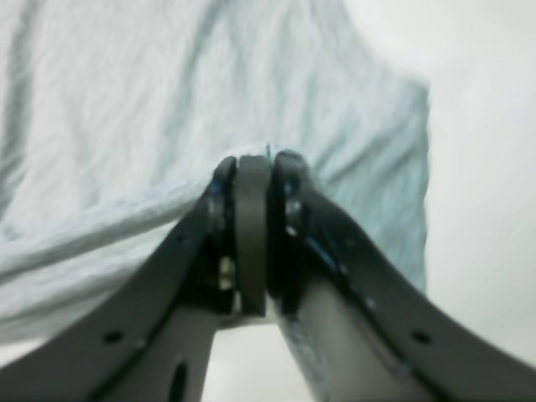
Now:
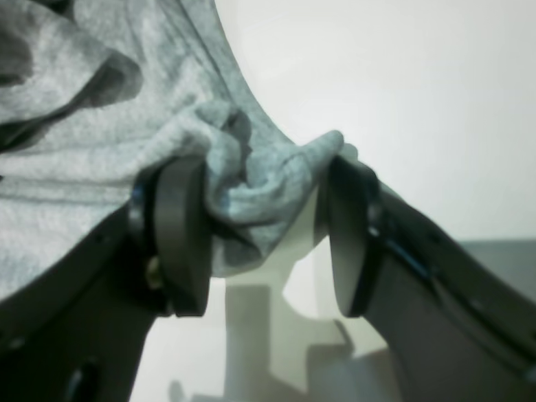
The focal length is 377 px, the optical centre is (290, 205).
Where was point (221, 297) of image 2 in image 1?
hidden
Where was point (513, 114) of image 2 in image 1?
[471, 49]
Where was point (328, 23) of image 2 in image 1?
[366, 3]
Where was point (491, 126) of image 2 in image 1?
[459, 55]
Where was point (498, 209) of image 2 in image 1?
[465, 99]
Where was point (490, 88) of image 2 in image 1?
[458, 36]
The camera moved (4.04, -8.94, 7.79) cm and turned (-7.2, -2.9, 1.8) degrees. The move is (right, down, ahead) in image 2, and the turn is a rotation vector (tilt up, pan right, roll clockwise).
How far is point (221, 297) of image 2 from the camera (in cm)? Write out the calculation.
Same point in image 1: hidden, so can't triangulate
Estimated depth ~ 15.2 cm
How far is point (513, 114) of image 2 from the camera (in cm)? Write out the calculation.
Same point in image 1: (471, 49)
Lens distortion: small
Corrected for the turn = (471, 49) rotated by (7.2, 2.9, -1.8) degrees = (502, -22)
Disparity in y = -22 - 114 = -136 px
Pixels from centre = -22 - 205 = -227 px
Depth = (focal length * move down - pixels from centre * move ahead) / disparity = (377 * (-8.94) - (-227) * 7.79) / (-136) = (-3370.38 - (-1768.33)) / (-136) = -1602.05 / (-136) = 11.8 cm
